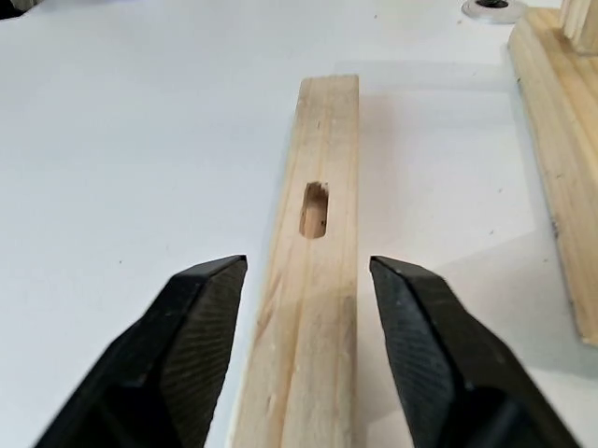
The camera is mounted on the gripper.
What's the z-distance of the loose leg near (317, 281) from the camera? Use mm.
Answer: 106 millimeters
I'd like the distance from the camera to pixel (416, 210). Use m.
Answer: 0.142 meters
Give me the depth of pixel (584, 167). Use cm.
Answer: 11.9 centimeters
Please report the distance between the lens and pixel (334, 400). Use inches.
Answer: 3.3 inches
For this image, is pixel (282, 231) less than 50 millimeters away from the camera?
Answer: nope
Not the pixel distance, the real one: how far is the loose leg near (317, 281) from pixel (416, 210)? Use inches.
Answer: 2.7 inches
